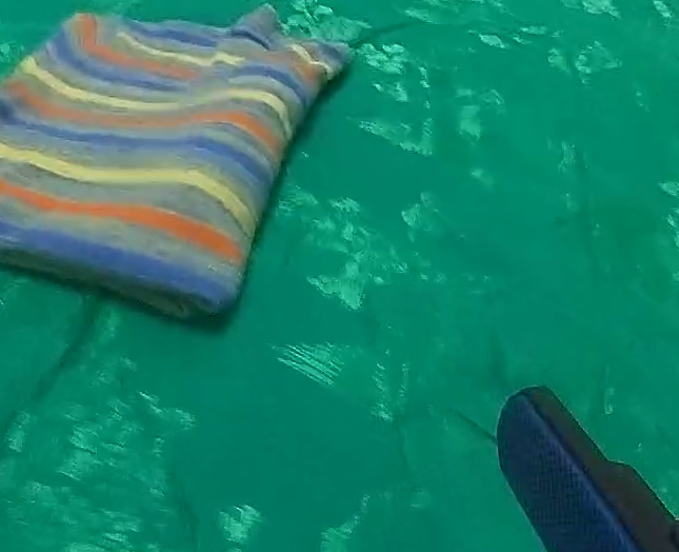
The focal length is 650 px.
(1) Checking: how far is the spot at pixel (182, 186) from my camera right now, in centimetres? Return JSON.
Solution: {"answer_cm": 33}
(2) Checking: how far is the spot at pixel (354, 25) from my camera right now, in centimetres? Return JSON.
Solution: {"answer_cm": 55}
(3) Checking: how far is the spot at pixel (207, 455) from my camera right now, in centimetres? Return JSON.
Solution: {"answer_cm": 26}
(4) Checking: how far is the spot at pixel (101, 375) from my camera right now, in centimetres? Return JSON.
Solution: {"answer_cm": 28}
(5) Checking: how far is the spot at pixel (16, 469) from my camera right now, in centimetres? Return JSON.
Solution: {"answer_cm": 24}
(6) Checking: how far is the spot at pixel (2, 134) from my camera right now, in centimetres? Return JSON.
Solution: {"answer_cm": 34}
